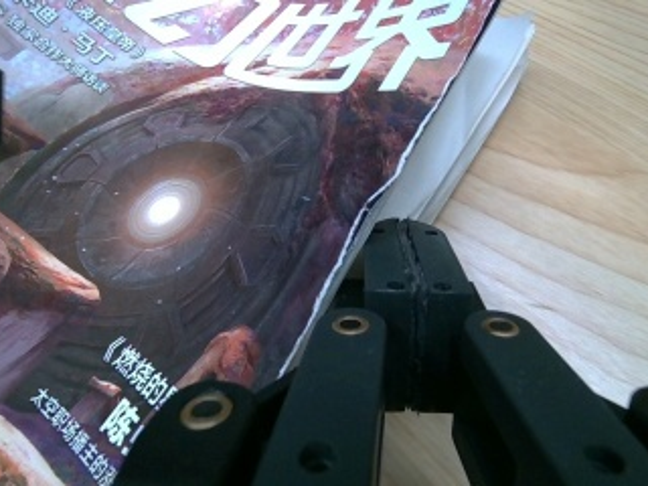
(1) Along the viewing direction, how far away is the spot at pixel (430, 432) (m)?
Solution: Approximately 0.096 m.
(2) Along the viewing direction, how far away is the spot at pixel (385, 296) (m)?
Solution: Approximately 0.076 m.
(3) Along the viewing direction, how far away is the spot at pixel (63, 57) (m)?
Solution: Approximately 0.154 m.
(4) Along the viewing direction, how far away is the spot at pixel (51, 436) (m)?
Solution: Approximately 0.088 m.
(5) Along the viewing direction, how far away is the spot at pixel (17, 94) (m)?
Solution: Approximately 0.149 m.
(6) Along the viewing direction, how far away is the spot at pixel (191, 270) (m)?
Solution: Approximately 0.098 m.
